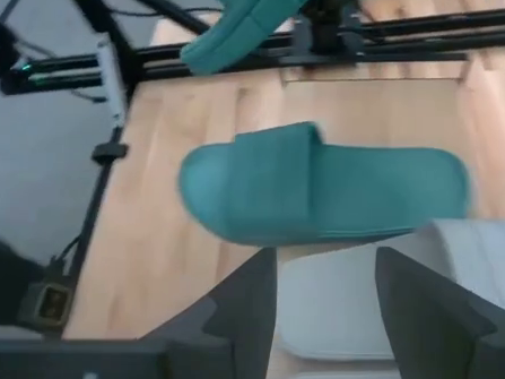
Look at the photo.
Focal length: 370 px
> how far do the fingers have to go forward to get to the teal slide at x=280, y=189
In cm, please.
Around 18 cm to go.
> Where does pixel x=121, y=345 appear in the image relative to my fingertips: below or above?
In the image, pixel x=121, y=345 is below the fingertips.
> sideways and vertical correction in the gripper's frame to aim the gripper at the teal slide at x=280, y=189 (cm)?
You'd move 2 cm left and 4 cm down.
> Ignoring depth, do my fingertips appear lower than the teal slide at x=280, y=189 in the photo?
Yes.
